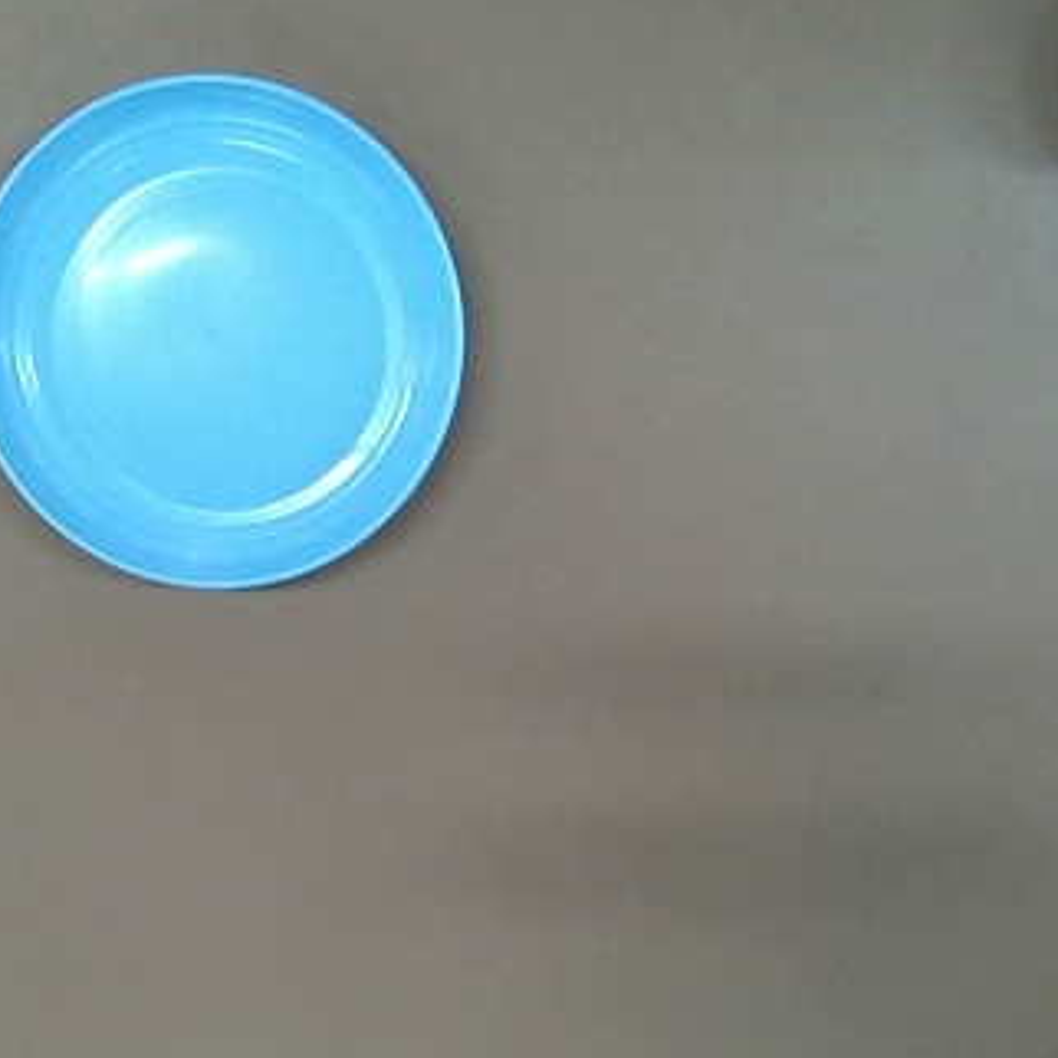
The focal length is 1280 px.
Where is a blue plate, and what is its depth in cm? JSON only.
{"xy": [218, 326], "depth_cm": 52.3}
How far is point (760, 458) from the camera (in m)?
0.543
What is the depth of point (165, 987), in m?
0.593
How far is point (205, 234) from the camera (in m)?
0.515
